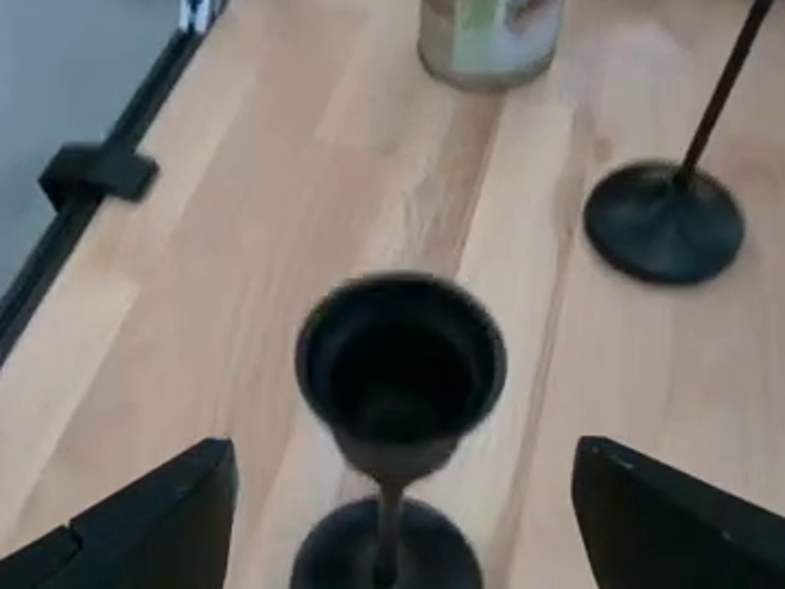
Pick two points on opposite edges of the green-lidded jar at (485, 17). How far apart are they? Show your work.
True size ~ 7.1 cm
Endpoints: (420, 17), (560, 17)
Size in the image = 560 - 420 = 140 px
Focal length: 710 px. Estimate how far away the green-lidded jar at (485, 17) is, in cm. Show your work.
Depth = focal length * true size / size in the image = 710 * 7.1 / 140 = 36.0 cm
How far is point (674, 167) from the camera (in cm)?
33.2
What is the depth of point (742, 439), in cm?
27.2
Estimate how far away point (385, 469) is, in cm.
11.2
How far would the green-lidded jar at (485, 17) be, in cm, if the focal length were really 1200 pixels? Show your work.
Depth = focal length * true size / size in the image = 1200 * 7.1 / 140 = 60.9 cm
